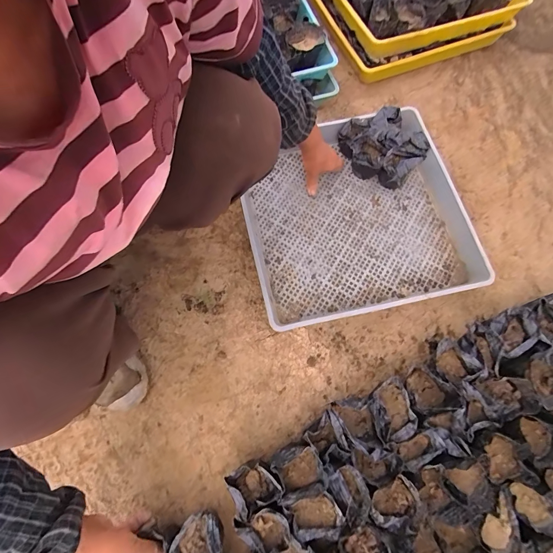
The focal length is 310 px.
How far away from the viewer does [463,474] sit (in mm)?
462

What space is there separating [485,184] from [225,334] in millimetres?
657

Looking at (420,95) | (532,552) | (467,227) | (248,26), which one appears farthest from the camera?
(420,95)

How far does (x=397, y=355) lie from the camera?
57.2 cm

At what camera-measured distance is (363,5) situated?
0.741 meters

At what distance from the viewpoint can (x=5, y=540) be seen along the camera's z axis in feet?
0.978

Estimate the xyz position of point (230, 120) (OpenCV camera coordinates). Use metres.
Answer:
(-0.044, -0.152, 0.303)

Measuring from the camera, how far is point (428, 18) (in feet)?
2.402

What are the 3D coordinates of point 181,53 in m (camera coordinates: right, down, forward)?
(-0.077, -0.179, 0.250)

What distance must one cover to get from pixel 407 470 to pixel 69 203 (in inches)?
20.90

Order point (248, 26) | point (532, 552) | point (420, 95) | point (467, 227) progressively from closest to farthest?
point (248, 26), point (532, 552), point (467, 227), point (420, 95)

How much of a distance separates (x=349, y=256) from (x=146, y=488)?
540 mm

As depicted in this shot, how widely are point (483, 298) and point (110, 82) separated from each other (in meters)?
0.674

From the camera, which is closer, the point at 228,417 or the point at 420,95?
the point at 228,417

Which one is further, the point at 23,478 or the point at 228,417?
the point at 228,417

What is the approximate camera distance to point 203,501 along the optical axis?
0.494m

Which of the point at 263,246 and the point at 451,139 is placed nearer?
the point at 263,246

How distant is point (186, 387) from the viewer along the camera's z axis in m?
0.550

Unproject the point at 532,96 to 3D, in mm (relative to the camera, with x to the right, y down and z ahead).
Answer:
(665, -466, 805)

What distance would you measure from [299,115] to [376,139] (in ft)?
0.819

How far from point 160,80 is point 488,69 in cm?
96.9

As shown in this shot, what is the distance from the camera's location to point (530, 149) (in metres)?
0.735

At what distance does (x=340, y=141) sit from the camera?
69.8 centimetres
